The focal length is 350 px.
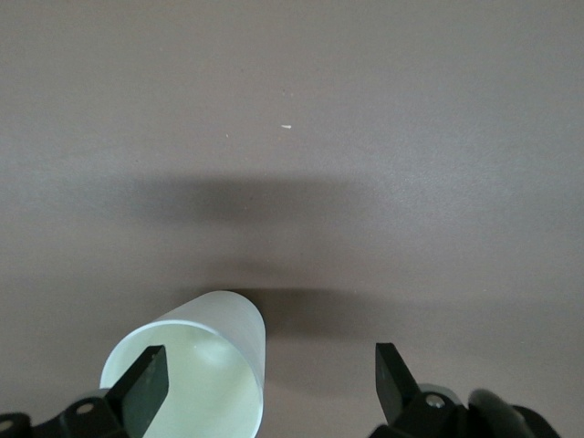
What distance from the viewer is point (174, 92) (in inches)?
9.16

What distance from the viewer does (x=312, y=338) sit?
0.24m

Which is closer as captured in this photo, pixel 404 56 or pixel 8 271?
pixel 404 56

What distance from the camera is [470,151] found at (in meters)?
0.22

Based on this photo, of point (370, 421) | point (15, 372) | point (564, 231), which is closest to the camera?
point (564, 231)

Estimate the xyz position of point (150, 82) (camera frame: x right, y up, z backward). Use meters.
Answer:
(-0.096, 0.092, -0.234)

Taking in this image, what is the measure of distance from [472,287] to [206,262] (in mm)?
174

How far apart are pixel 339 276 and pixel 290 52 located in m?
0.15

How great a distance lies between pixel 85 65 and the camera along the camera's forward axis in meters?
0.24

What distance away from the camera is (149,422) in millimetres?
129

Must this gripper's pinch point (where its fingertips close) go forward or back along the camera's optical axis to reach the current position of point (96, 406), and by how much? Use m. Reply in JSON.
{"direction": "back", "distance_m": 0.060}

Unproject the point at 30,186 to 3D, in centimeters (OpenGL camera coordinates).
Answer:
(-18.7, 2.4, -24.8)

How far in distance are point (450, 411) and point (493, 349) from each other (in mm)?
154

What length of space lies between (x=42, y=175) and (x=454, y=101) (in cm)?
28.1

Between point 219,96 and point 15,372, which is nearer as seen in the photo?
point 219,96

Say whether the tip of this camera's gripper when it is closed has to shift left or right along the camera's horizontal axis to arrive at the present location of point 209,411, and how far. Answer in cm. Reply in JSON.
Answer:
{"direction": "left", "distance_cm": 3.6}

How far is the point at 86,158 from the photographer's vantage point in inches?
9.54

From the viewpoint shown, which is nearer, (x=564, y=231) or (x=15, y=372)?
(x=564, y=231)

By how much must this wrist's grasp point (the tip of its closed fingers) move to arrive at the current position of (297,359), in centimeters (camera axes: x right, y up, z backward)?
(1.3, -3.5, -7.5)

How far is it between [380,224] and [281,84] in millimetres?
109

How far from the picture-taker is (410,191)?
8.76 inches

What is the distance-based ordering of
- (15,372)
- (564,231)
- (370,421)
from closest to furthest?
(564,231) < (370,421) < (15,372)

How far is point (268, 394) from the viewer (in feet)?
0.80

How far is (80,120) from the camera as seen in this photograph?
9.48 inches

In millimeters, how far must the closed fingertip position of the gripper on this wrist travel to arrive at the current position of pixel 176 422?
70

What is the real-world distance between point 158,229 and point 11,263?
0.381 ft

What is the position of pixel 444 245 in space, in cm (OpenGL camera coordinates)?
(9.5, -1.6, -22.3)
